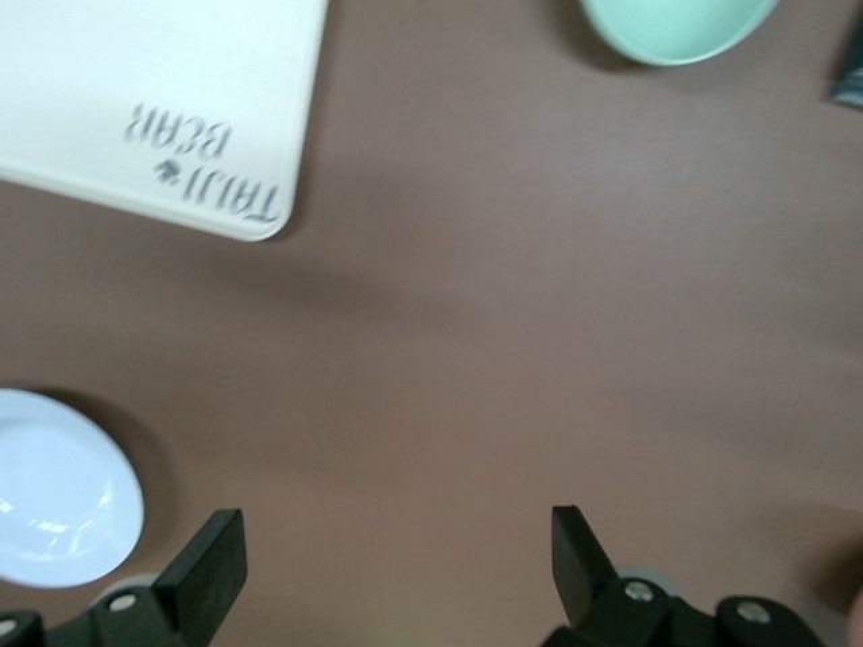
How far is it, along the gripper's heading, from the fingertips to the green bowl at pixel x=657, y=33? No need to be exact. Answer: Approximately 24 cm
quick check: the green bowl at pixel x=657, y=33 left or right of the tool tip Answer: Right
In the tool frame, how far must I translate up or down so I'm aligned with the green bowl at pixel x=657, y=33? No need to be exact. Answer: 25 cm up
